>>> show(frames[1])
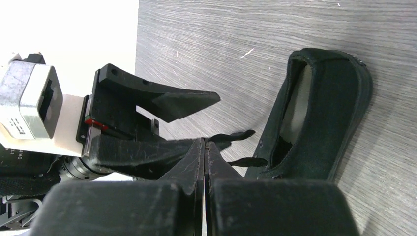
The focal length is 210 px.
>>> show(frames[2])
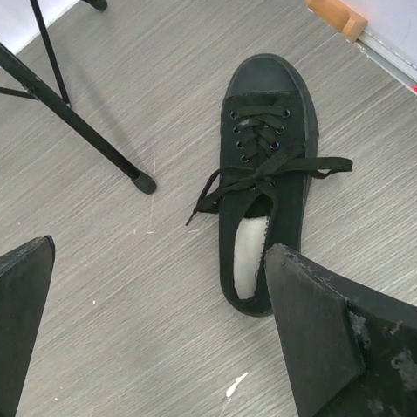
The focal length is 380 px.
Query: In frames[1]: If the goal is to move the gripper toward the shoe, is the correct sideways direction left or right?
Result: right
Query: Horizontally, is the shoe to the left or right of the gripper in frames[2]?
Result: right
